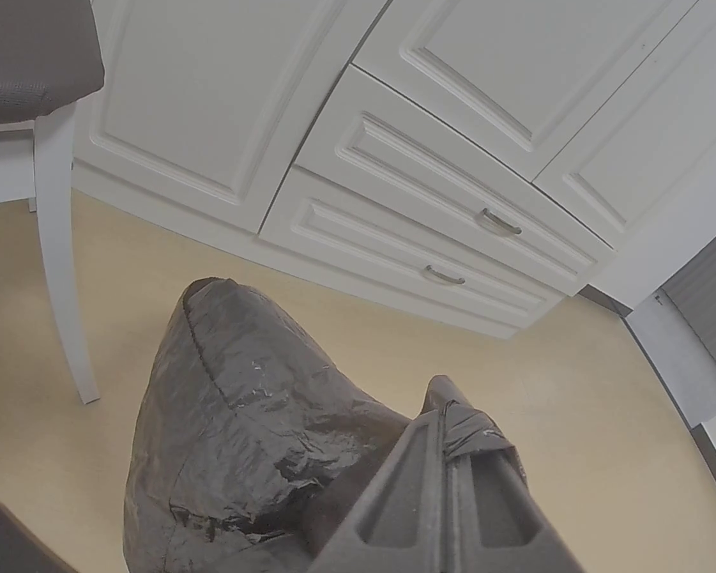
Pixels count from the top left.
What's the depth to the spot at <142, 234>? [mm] 609 millimeters from the camera.
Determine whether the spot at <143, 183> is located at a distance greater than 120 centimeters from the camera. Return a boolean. false
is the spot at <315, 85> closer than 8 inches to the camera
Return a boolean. false
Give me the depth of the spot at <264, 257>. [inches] Maybe 27.6 inches.
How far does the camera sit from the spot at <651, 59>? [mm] About 345 millimeters from the camera.
